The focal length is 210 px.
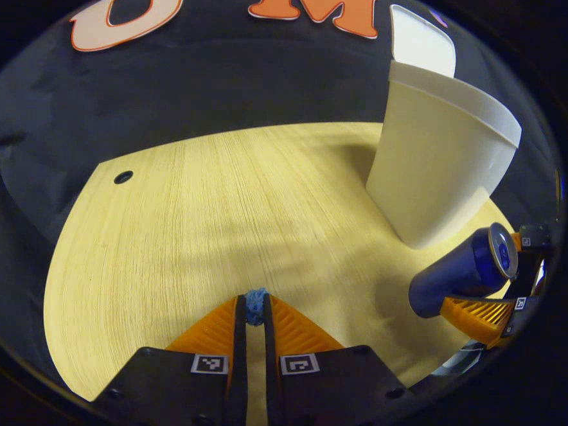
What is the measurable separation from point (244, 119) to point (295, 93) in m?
0.130

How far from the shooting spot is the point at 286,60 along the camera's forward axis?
0.969 ft

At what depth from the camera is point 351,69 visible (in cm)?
33.2

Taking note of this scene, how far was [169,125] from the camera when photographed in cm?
33.3

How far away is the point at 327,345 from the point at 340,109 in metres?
0.517

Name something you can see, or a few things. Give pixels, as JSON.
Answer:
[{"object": "counter", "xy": [201, 234]}]

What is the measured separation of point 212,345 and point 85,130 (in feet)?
1.575

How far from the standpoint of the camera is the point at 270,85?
0.338 meters

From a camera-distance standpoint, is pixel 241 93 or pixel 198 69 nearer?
pixel 198 69

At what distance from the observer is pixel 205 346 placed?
0.072m

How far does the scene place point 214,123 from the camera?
36.8 cm

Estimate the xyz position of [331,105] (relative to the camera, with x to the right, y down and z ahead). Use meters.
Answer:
(0.123, -0.288, 0.420)

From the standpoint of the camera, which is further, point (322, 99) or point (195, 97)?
point (322, 99)

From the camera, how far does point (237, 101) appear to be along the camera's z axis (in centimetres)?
34.0

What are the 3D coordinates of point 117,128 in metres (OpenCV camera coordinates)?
(-0.326, -0.197, 0.278)

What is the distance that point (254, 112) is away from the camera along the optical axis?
37.9 cm

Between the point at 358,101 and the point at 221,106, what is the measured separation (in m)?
0.321
